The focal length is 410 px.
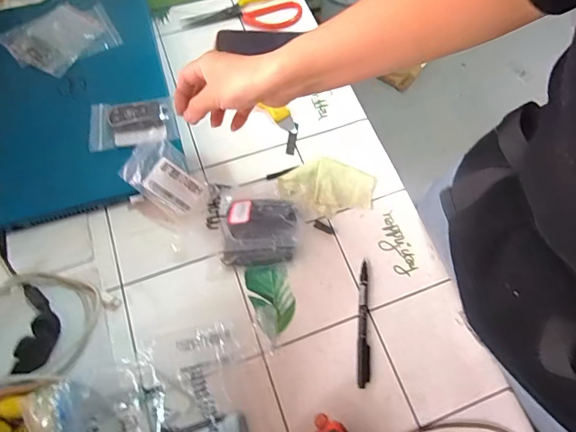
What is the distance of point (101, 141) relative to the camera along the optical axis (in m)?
0.482

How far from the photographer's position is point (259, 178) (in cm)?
50.5

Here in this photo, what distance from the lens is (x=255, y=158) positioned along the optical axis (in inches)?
20.42

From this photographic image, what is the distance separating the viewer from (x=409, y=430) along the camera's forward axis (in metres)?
0.384

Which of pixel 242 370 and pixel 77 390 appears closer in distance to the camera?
pixel 77 390

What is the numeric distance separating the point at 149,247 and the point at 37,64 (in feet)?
0.921

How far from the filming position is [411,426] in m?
0.385

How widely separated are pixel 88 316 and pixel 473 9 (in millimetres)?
444

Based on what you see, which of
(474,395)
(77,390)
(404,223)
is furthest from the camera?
(404,223)

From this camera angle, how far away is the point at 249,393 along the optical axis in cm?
40.5

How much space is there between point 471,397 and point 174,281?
0.324 m

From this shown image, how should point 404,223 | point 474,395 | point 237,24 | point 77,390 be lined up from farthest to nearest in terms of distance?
point 237,24, point 404,223, point 474,395, point 77,390

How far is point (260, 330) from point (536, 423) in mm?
283

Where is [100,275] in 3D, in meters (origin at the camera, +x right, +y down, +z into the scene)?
(-0.200, 0.063, 0.456)

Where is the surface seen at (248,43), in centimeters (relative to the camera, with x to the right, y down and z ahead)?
(-5.6, -24.8, 59.8)

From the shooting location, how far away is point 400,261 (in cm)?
45.9

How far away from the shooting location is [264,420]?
15.51 inches

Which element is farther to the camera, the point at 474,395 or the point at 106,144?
the point at 106,144

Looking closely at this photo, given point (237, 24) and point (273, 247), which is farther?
point (237, 24)

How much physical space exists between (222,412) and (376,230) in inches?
9.77

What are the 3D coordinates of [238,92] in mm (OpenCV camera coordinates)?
(-41, -105, 355)

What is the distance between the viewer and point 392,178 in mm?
498

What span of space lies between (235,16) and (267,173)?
265 mm
